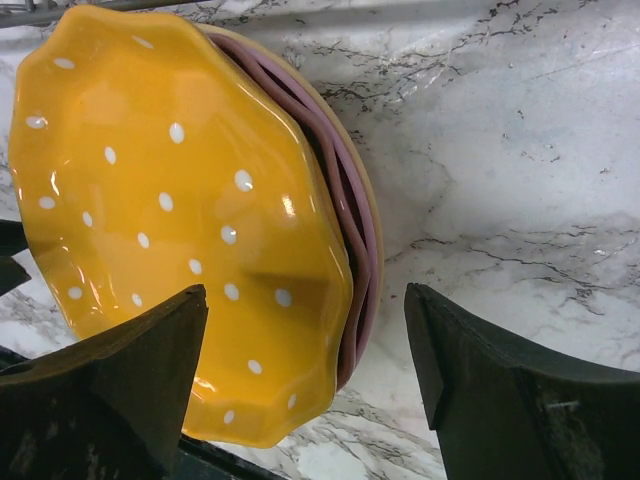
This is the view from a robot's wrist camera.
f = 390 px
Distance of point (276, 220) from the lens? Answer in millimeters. roughly 146 mm
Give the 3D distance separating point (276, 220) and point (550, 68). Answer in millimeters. roughly 114 mm
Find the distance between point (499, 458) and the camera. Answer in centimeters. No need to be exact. roughly 8 cm
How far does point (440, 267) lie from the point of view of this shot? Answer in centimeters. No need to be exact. roughly 18 cm
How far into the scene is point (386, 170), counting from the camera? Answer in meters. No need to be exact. roughly 0.18 m
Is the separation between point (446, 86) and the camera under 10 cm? no
